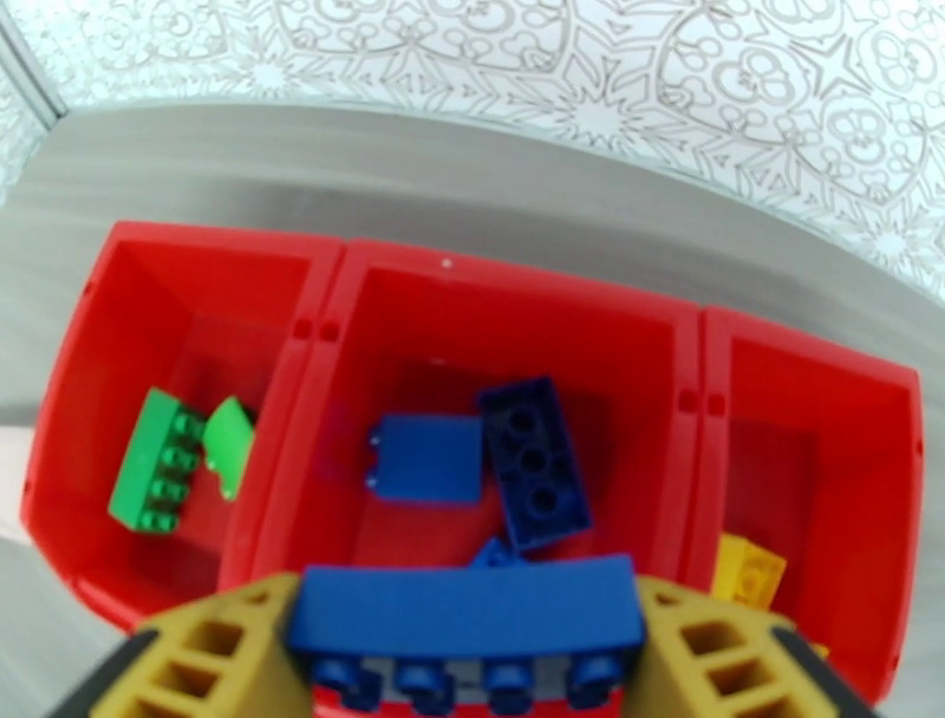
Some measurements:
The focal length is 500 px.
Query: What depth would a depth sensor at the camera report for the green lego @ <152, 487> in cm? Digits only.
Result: 17.7
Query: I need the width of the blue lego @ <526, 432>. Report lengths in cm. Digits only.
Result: 3.1
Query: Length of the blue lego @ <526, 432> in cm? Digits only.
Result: 6.4
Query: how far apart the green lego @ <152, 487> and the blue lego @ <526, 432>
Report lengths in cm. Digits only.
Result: 16.4
